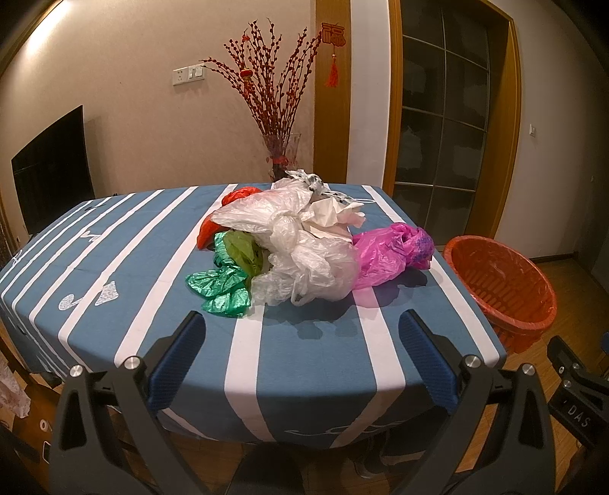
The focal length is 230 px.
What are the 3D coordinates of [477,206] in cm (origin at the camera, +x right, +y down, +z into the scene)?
(138.6, -33.9, 146.2)

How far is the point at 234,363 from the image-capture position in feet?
0.636

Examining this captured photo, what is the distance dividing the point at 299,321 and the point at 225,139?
3.387 ft

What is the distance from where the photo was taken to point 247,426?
19.3 cm

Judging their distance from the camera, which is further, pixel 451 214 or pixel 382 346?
pixel 451 214

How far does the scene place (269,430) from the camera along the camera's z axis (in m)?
0.199

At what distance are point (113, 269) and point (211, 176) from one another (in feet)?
2.928

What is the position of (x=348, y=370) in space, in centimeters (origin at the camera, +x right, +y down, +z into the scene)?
(4.2, 11.1, 19.1)

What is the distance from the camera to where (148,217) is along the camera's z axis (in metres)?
0.472

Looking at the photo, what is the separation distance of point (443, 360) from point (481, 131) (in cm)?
196.2

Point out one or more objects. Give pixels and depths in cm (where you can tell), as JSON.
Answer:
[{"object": "green bag", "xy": [220, 281], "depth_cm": 26.9}, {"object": "red bag", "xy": [209, 228]}, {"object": "table", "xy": [126, 274], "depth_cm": 29.0}, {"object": "pink bag", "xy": [392, 251], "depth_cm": 28.5}, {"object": "bin", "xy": [499, 281], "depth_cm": 42.4}, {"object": "white bag", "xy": [304, 262], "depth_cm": 22.8}]

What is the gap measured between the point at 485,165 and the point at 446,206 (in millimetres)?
484

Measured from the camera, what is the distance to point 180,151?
99.6 centimetres

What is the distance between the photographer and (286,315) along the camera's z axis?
25.0cm

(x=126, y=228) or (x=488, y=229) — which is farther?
(x=488, y=229)

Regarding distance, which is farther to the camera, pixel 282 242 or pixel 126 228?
pixel 126 228

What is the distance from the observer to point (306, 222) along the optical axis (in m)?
0.332

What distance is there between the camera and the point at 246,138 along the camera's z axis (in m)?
1.002
